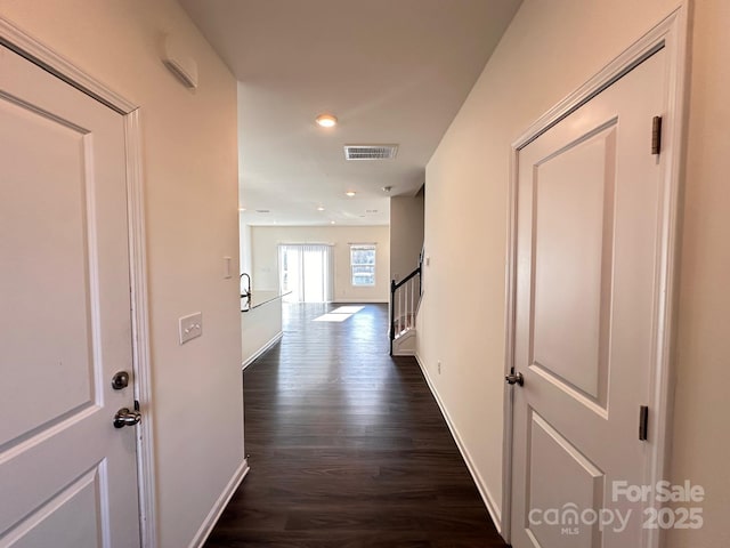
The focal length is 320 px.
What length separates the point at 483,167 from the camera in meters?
1.99

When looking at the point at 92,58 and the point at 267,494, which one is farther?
the point at 267,494

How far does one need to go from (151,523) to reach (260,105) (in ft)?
8.10

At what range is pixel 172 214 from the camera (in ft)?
4.53

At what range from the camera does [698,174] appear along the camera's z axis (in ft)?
2.28

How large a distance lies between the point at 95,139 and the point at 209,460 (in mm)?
1593

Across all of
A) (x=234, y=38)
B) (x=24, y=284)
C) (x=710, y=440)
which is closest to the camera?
(x=710, y=440)

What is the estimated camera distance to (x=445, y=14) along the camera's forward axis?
58.1 inches

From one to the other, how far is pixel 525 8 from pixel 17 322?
7.06 ft

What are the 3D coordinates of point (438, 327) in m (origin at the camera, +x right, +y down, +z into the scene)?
(0.75, 0.54, 3.23)

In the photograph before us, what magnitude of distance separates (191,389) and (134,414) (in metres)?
0.39

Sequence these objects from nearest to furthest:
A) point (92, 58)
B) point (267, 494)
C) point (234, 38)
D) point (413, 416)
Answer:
point (92, 58)
point (234, 38)
point (267, 494)
point (413, 416)

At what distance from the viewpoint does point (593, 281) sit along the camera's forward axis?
3.33 feet

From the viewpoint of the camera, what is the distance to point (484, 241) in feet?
6.33

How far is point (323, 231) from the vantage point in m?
10.7

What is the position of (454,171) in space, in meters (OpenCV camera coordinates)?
(0.75, -0.85, 2.64)

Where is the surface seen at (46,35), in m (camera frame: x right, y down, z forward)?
(-0.87, -0.65, 0.86)

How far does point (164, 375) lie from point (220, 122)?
1.36m

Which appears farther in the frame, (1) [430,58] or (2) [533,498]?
(1) [430,58]

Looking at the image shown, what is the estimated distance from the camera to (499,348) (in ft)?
5.61

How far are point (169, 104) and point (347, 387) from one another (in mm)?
3111

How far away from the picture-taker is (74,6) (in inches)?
37.5

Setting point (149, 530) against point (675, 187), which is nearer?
point (675, 187)
